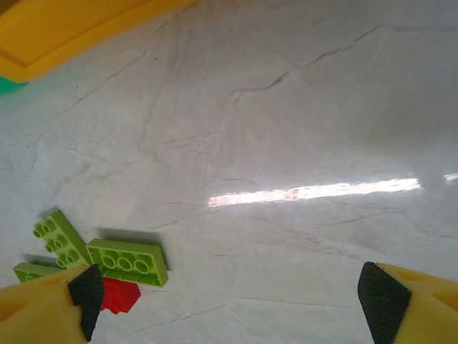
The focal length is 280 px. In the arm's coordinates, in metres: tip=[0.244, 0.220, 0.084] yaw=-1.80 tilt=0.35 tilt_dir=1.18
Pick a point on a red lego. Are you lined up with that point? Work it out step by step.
Red lego: at (118, 295)
Going straight down, the gripper lands at: (274, 186)
Error right in the image ≈ -0.116 m
Error up in the image ≈ -0.108 m
Image right, in the arm's axes = (cos(yaw), sin(yaw)) = (cos(-1.80), sin(-1.80)) = (-0.227, -0.974)
Image up, in the arm's axes = (-sin(yaw), cos(yaw)) = (0.974, -0.227)
Move = error right × image right + error up × image up = -0.116 × (-0.227, -0.974) + (-0.108) × (0.974, -0.227) = (-0.079, 0.138) m
New position = tip + move = (0.244, 0.220) + (-0.079, 0.138) = (0.165, 0.358) m
Distance to move = √((-0.079)² + 0.138²) = 0.159 m
Lined up (within 0.02 m)? 0.159 ≥ 0.02, so no
